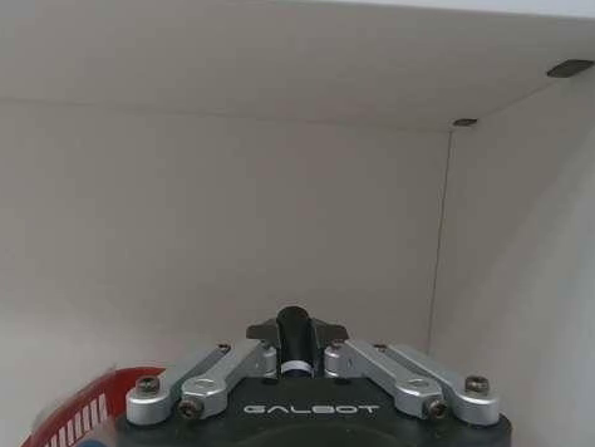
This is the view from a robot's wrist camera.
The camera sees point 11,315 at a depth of 41.2 centimetres.
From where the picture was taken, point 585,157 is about 20.0 centimetres away.
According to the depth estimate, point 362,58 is 21.9 centimetres from the camera.
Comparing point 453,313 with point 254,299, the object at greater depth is point 254,299.
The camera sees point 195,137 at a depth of 40.1 centimetres.
